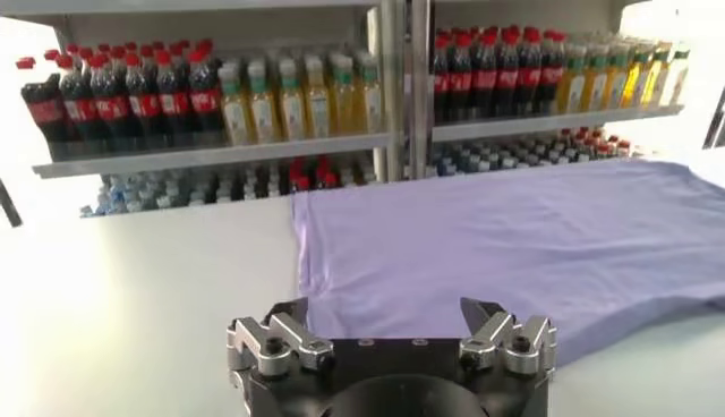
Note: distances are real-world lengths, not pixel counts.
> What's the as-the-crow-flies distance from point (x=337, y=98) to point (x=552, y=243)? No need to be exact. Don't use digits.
seventy-five centimetres
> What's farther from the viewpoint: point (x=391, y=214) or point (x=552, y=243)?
point (x=391, y=214)
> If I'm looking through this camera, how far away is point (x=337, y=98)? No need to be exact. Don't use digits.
one hundred one centimetres
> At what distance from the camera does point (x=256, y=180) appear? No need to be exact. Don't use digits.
one hundred sixteen centimetres
